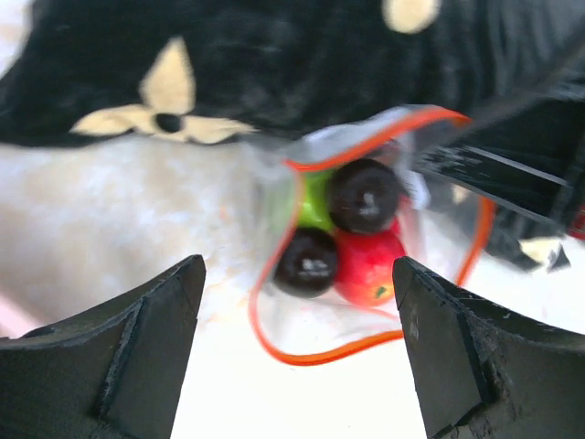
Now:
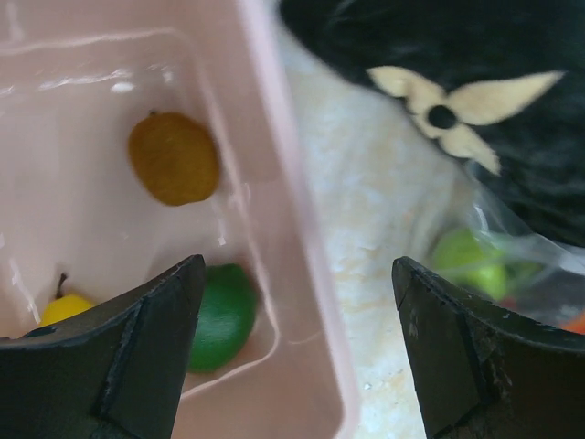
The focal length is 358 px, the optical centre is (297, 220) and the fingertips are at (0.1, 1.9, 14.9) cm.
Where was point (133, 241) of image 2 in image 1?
out of view
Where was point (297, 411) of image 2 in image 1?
out of view
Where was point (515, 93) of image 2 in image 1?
[172, 71]
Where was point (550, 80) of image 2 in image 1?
[179, 46]
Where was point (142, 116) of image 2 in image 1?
out of view
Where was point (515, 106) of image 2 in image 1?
[185, 79]
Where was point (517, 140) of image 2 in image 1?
[220, 100]
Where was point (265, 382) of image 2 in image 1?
out of view
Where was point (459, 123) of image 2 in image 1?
[181, 117]
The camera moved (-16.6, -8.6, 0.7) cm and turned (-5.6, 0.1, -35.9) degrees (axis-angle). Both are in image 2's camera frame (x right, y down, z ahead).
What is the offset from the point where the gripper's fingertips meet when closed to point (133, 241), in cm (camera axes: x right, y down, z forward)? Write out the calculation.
In image 1: out of view, so can't triangulate
Depth ≈ 28.3 cm
Right of the camera = (x - centre x) · depth / focal length = (133 - 297) · 28.3 / 358 = -13.0 cm
Down from the camera = (y - centre y) · depth / focal length = (241 - 220) · 28.3 / 358 = 1.7 cm
From the fingertips = (right, down, depth) - fingertips = (-13.0, 1.7, 28.3) - (0.1, 1.9, 14.9) = (-13.1, -0.2, 13.4) cm
If I closed now, would that point be between the fingertips? no
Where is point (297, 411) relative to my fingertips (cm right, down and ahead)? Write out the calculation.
In image 1: out of view, so can't triangulate
Depth ≈ 22.9 cm
Right of the camera = (x - centre x) · depth / focal length = (297 - 297) · 22.9 / 358 = 0.0 cm
Down from the camera = (y - centre y) · depth / focal length = (411 - 220) · 22.9 / 358 = 12.2 cm
From the fingertips = (right, down, depth) - fingertips = (0.0, 12.2, 22.9) - (0.1, 1.9, 14.9) = (-0.1, 10.3, 8.0) cm
If I closed now, would that point be between the fingertips? no
